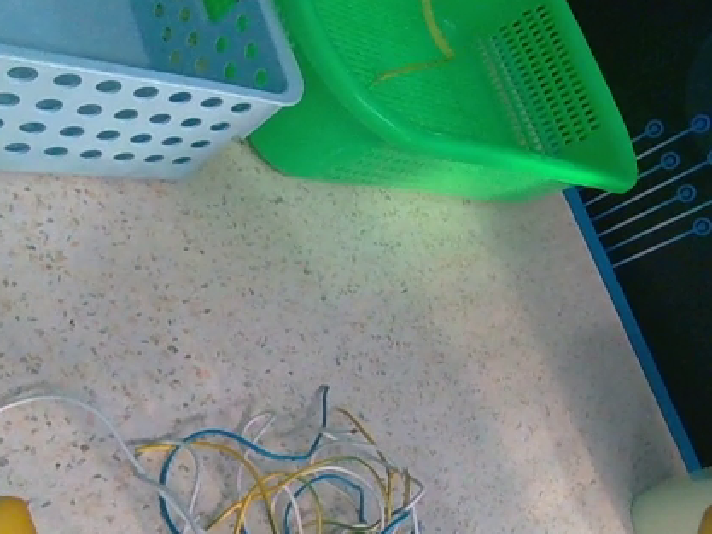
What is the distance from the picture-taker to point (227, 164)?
14.22 inches

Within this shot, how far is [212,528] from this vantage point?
266 millimetres

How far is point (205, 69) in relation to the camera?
1.052ft

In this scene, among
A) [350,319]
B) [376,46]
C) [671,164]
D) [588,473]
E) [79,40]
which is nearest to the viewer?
[79,40]

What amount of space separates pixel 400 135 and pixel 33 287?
0.555ft

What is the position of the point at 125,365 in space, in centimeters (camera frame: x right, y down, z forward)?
(-9.5, 4.1, 27.0)

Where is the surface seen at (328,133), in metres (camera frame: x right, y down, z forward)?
(-0.014, -0.065, 0.331)

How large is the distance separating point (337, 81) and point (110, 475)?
186 millimetres

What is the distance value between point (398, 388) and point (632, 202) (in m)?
0.432

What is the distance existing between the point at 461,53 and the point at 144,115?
42.8 centimetres

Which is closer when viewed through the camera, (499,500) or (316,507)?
(316,507)

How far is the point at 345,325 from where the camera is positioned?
1.221 feet

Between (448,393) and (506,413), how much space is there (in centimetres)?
5.9

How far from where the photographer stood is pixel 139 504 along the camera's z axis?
0.817ft

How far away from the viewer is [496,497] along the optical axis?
1.306 feet

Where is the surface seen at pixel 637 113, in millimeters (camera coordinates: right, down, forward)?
(289, -157, 687)

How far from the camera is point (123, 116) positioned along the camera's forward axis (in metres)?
0.255

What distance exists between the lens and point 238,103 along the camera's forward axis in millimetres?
272

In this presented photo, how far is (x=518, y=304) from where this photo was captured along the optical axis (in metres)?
0.516

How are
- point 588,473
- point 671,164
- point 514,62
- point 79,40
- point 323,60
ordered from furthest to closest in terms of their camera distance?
1. point 671,164
2. point 514,62
3. point 588,473
4. point 79,40
5. point 323,60

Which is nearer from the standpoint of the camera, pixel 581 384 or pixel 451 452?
pixel 451 452

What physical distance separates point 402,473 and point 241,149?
0.651 ft

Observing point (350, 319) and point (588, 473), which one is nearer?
point (350, 319)
